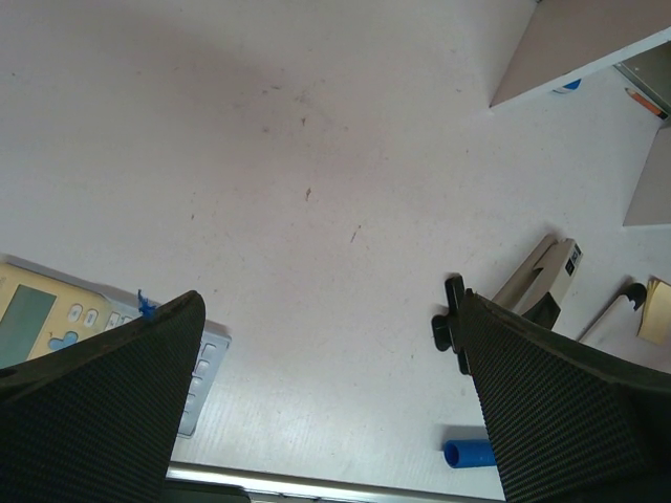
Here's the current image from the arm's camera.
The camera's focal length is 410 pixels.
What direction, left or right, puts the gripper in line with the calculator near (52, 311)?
Left.
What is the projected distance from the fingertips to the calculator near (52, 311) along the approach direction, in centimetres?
About 6.3 centimeters.
